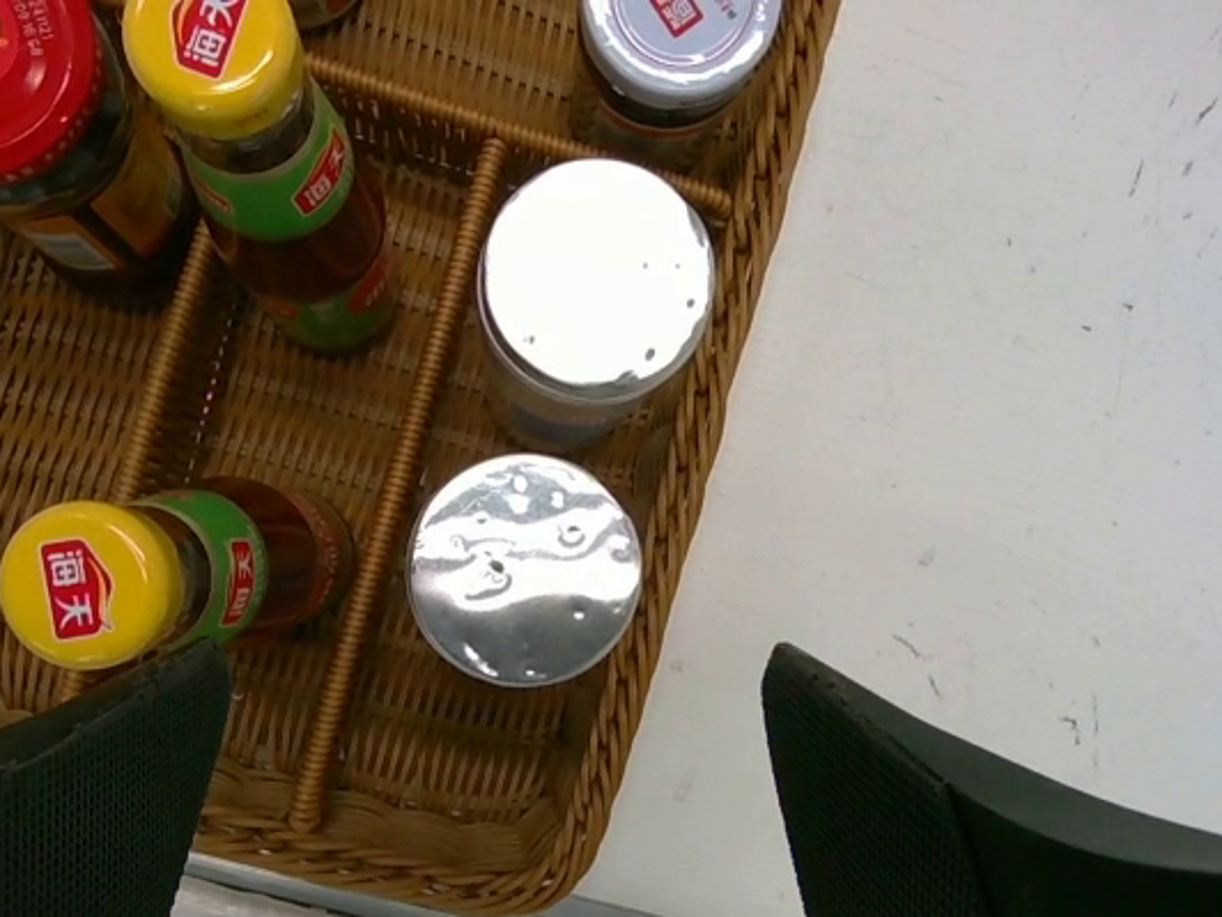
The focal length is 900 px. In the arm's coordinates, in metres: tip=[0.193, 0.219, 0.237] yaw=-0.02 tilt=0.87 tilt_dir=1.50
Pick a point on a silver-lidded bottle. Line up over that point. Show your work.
Silver-lidded bottle: at (522, 552)
Going straight down, the gripper lands at: (488, 629)
Offset right in the image ~ 0.008 m
Offset up in the image ~ 0.018 m
Image right, in the arm's axes = (cos(yaw), sin(yaw)) = (cos(-0.02), sin(-0.02)) = (1.000, -0.020)
Image up, in the arm's axes = (-sin(yaw), cos(yaw)) = (0.020, 1.000)
Move = offset right * image right + offset up * image up = 0.008 * (1.000, -0.020) + 0.018 * (0.020, 1.000) = (0.008, 0.018) m
New position = tip + move = (0.193, 0.219) + (0.008, 0.018) = (0.201, 0.237) m
Length of the move = sqrt(0.008**2 + 0.018**2) = 0.01970 m
Lined up already (within 0.02 m)? 0.01970 < 0.02, so yes
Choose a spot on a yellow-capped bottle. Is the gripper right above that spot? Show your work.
Yellow-capped bottle: at (288, 194)
Going straight down, the gripper lands at: (488, 629)
Offset right in the image ~ -0.049 m
Offset up in the image ~ 0.104 m
Image right, in the arm's axes = (cos(yaw), sin(yaw)) = (cos(-0.02), sin(-0.02)) = (1.000, -0.020)
Image up, in the arm's axes = (-sin(yaw), cos(yaw)) = (0.020, 1.000)
Move = offset right * image right + offset up * image up = -0.049 * (1.000, -0.020) + 0.104 * (0.020, 1.000) = (-0.047, 0.105) m
New position = tip + move = (0.193, 0.219) + (-0.047, 0.105) = (0.146, 0.324) m
Length of the move = sqrt((-0.047)**2 + 0.105**2) = 0.115 m
Lined up (within 0.02 m)? 0.115 >= 0.02, so no
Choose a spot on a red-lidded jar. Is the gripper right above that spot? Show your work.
Red-lidded jar: at (3, 97)
Going straight down, the gripper lands at: (488, 629)
Offset right in the image ~ -0.121 m
Offset up in the image ~ 0.130 m
Image right, in the arm's axes = (cos(yaw), sin(yaw)) = (cos(-0.02), sin(-0.02)) = (1.000, -0.020)
Image up, in the arm's axes = (-sin(yaw), cos(yaw)) = (0.020, 1.000)
Move = offset right * image right + offset up * image up = -0.121 * (1.000, -0.020) + 0.130 * (0.020, 1.000) = (-0.118, 0.132) m
New position = tip + move = (0.193, 0.219) + (-0.118, 0.132) = (0.075, 0.351) m
Length of the move = sqrt((-0.118)**2 + 0.132**2) = 0.177 m
Lined up (within 0.02 m)? 0.177 >= 0.02, so no
